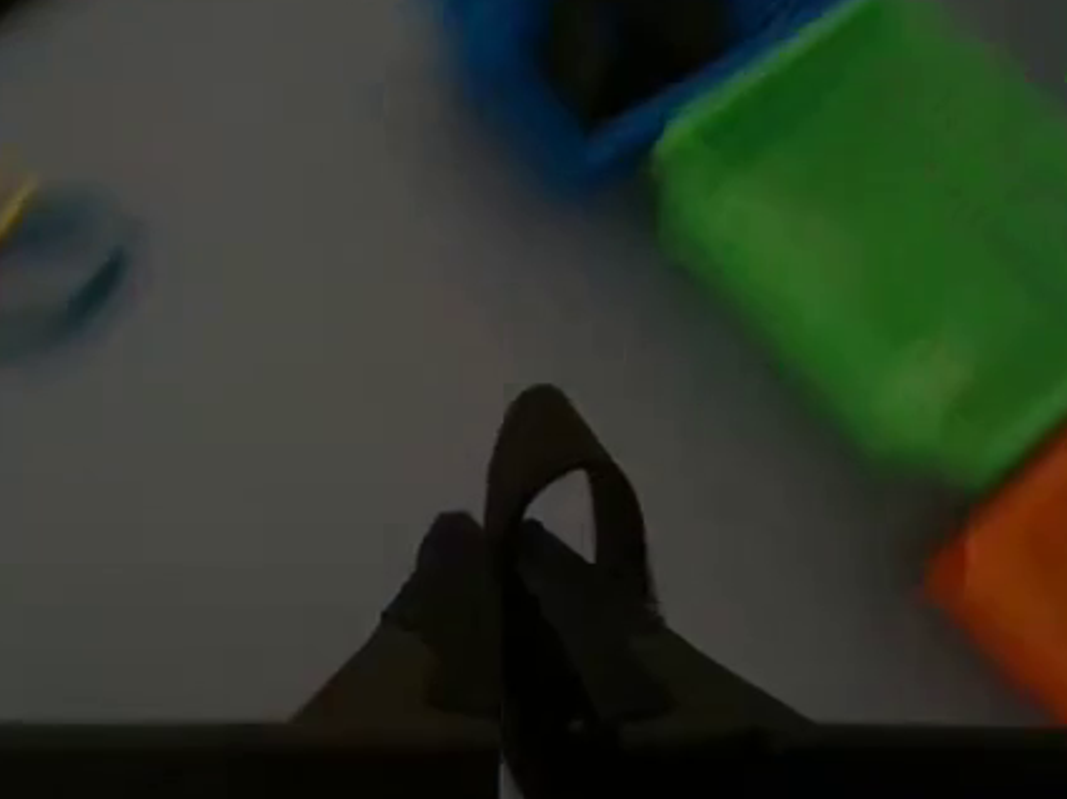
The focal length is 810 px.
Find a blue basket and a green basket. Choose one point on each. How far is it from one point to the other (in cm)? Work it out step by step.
Blue basket: at (614, 146), depth ≈ 28.8 cm
Green basket: at (955, 264), depth ≈ 32.3 cm
Offset in the image plane ≈ 14.9 cm
Depth offset = 32.3 - 28.8 = 3.5 cm
Total distance = sqrt(offset in the image plane^2 + depth offset^2) = sqrt(14.9^2 + 3.5^2) = 15.3 cm
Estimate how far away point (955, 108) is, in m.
0.291
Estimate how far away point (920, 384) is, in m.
0.311
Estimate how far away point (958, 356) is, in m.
0.314
